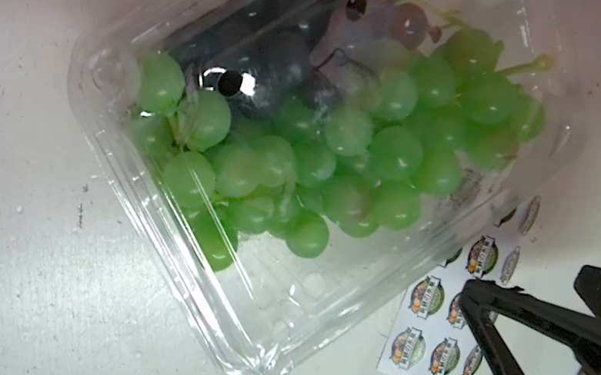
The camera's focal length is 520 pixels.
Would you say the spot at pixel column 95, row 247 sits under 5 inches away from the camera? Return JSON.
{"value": false}
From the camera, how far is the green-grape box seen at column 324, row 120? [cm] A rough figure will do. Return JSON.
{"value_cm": 20}
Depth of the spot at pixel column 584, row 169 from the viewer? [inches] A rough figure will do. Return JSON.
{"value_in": 14}
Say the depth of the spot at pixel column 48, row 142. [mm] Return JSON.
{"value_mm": 191}
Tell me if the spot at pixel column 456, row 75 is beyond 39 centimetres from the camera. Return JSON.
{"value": false}
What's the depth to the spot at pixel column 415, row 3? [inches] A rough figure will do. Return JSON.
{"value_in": 8}
